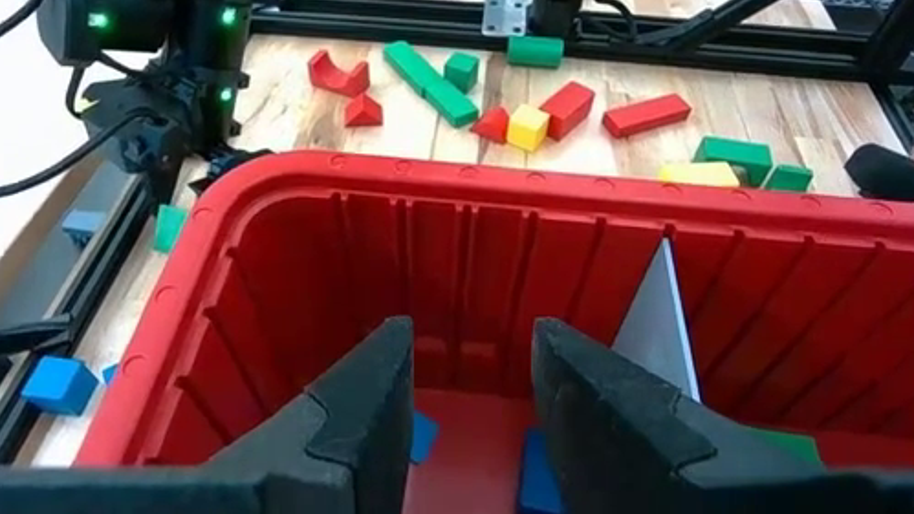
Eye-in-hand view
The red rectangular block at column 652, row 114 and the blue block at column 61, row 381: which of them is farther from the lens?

The red rectangular block, by depth.

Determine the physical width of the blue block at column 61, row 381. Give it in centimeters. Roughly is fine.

Maybe 4 centimeters.

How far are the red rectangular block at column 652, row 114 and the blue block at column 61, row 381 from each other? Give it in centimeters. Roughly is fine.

roughly 57 centimeters

